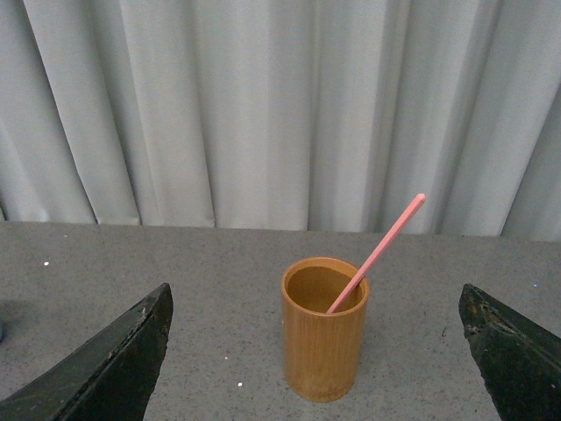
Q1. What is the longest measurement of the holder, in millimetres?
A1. 151 mm

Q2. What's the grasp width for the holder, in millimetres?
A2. 75 mm

